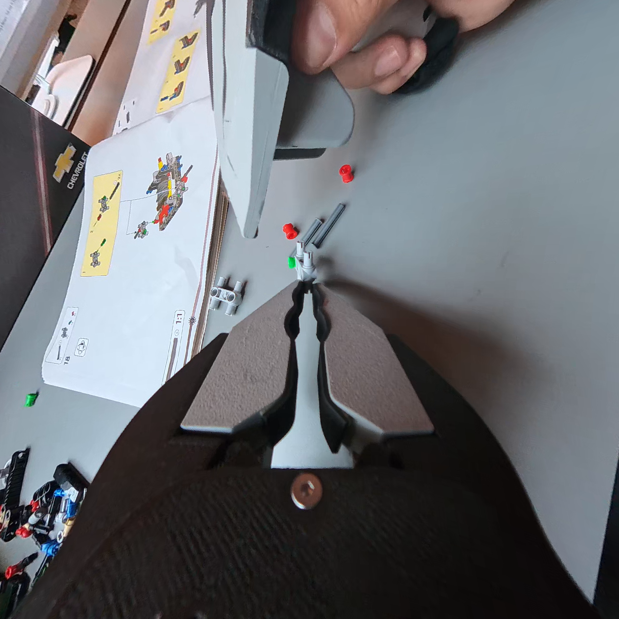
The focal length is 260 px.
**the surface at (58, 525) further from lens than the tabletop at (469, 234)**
Yes.

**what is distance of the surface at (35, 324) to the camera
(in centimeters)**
28 cm.

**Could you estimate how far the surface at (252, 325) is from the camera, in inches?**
4 in.

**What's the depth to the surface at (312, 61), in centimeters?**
10 cm.

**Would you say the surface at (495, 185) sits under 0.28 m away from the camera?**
Yes.

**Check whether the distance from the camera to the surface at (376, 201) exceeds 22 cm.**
No.

